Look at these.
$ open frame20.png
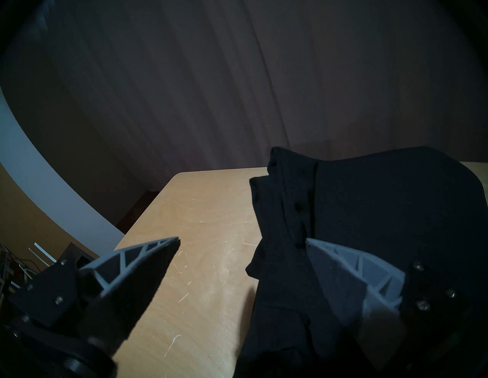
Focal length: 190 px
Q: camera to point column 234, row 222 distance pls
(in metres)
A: 0.273
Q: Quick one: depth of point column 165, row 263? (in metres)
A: 0.094
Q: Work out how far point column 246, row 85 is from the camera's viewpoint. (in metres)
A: 0.770
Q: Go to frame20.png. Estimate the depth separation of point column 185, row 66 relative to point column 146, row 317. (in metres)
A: 0.596
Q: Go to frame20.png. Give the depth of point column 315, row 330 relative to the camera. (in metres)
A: 0.136
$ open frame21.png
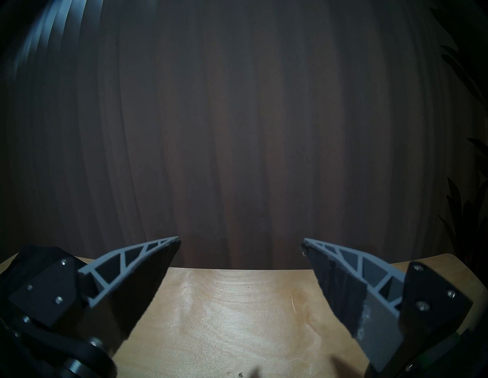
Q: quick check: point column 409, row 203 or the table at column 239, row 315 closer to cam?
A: table at column 239, row 315
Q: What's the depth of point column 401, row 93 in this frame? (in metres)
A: 0.641
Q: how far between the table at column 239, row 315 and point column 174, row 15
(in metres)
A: 1.168
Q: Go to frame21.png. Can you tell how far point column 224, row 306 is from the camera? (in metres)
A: 0.271
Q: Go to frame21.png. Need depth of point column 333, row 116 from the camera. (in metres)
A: 0.719
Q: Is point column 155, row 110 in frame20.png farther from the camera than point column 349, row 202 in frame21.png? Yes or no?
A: Yes.
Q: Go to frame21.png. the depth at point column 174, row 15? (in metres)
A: 0.742
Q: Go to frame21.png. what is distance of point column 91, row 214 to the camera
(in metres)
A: 1.053
